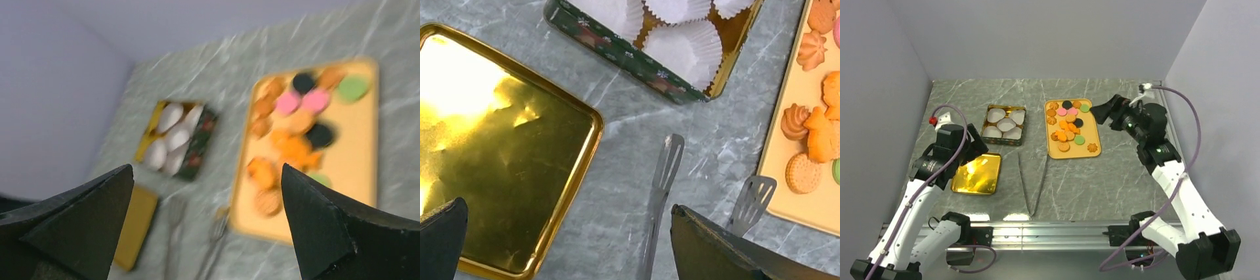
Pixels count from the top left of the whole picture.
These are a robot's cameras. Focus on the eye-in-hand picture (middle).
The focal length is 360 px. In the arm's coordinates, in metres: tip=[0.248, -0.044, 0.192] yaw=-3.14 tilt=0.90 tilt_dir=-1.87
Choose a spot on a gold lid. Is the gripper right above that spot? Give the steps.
Gold lid: at (473, 157)
Spot straight below the gripper: (506, 180)
Error right in the image ≈ -0.029 m
Error up in the image ≈ 0.020 m
Image right, in the arm's axes = (cos(yaw), sin(yaw)) = (cos(-3.14), sin(-3.14)) = (-1.000, -0.002)
Image up, in the arm's axes = (-sin(yaw), cos(yaw)) = (0.002, -1.000)
Move = error right × image right + error up × image up = -0.029 × (-1.000, -0.002) + 0.020 × (0.002, -1.000) = (0.029, -0.020) m
Target = tip + move = (0.248, -0.044) + (0.029, -0.020) = (0.277, -0.064) m
Distance to move = √(0.029² + (-0.020)²) = 0.035 m
Lined up (within 0.02 m)? 0.035 ≥ 0.02, so no
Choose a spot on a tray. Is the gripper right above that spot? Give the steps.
Tray: at (817, 211)
Spot straight below the gripper: (506, 180)
Error right in the image ≈ 0.375 m
Error up in the image ≈ -0.044 m
Image right, in the arm's axes = (cos(yaw), sin(yaw)) = (cos(-3.14), sin(-3.14)) = (-1.000, -0.002)
Image up, in the arm's axes = (-sin(yaw), cos(yaw)) = (0.002, -1.000)
Move = error right × image right + error up × image up = 0.375 × (-1.000, -0.002) + (-0.044) × (0.002, -1.000) = (-0.375, 0.043) m
Target = tip + move = (0.248, -0.044) + (-0.375, 0.043) = (-0.127, -0.001) m
Distance to move = √((-0.375)² + 0.043²) = 0.377 m
Lined up (within 0.02 m)? 0.377 ≥ 0.02, so no
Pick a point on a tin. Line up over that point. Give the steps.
Tin: at (610, 51)
Spot straight below the gripper: (506, 180)
Error right in the image ≈ 0.087 m
Error up in the image ≈ 0.115 m
Image right, in the arm's axes = (cos(yaw), sin(yaw)) = (cos(-3.14), sin(-3.14)) = (-1.000, -0.002)
Image up, in the arm's axes = (-sin(yaw), cos(yaw)) = (0.002, -1.000)
Move = error right × image right + error up × image up = 0.087 × (-1.000, -0.002) + 0.115 × (0.002, -1.000) = (-0.087, -0.115) m
Target = tip + move = (0.248, -0.044) + (-0.087, -0.115) = (0.161, -0.159) m
Distance to move = √((-0.087)² + (-0.115)²) = 0.144 m
Already lined up (within 0.02 m)? 0.144 ≥ 0.02, so no
